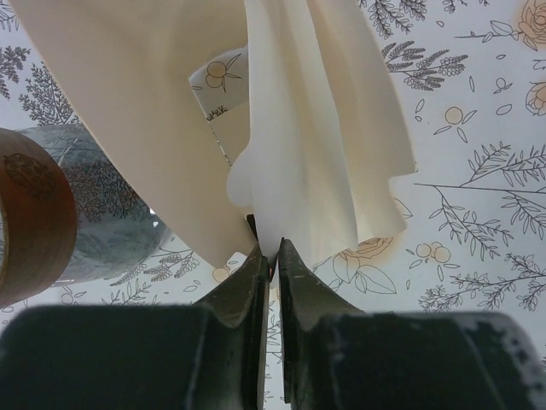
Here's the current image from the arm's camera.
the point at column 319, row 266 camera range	0.197 metres
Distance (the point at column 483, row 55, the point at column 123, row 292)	0.251 metres
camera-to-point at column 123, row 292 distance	0.213 metres
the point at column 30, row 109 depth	0.207 metres
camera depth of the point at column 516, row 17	0.172 metres
